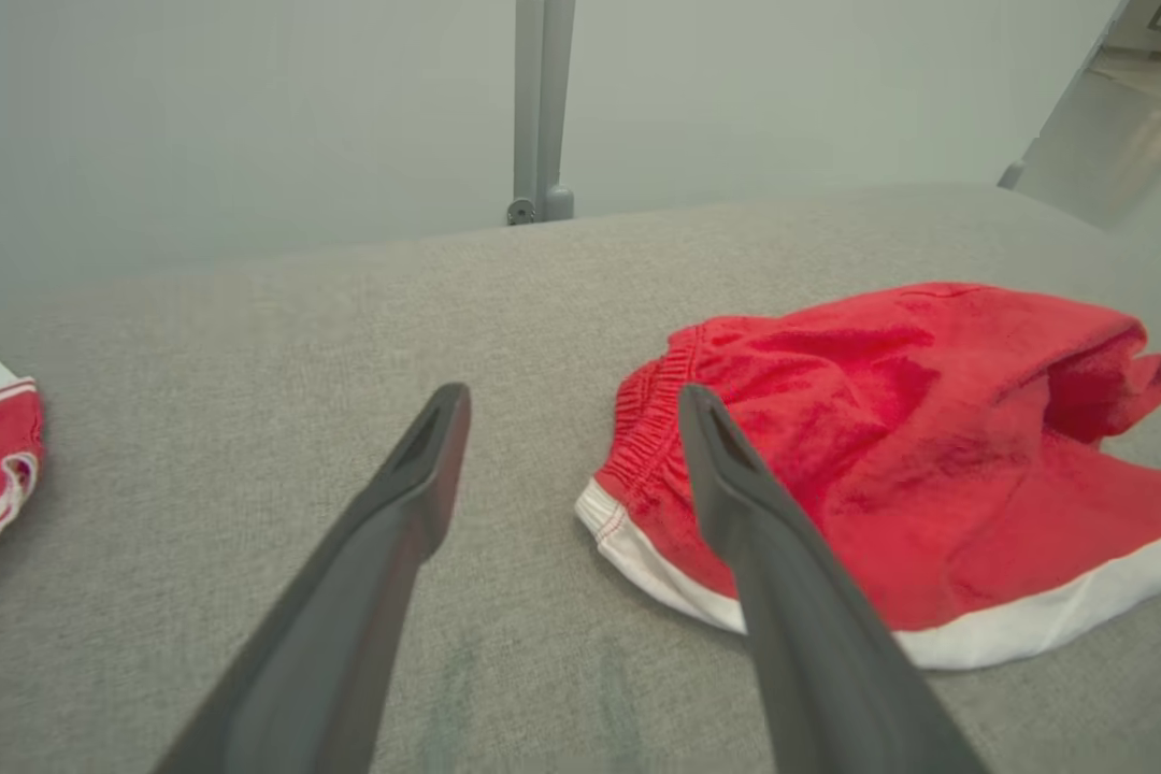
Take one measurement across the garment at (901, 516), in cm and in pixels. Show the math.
Actual size ≈ 14.9 cm
Opposite edges: (865, 294), (926, 667)
Size in pixels = sqrt((926 - 865)^2 + (667 - 294)^2) = 378 px
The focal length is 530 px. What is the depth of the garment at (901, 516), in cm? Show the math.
Depth = focal length * actual size / size in pixels = 530 * 14.9 / 378 = 20.9 cm
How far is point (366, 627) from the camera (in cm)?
6.2
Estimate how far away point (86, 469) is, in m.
0.21
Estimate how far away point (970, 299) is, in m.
0.23
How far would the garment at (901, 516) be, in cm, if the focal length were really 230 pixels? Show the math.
Depth = focal length * actual size / size in pixels = 230 * 14.9 / 378 = 9.1 cm
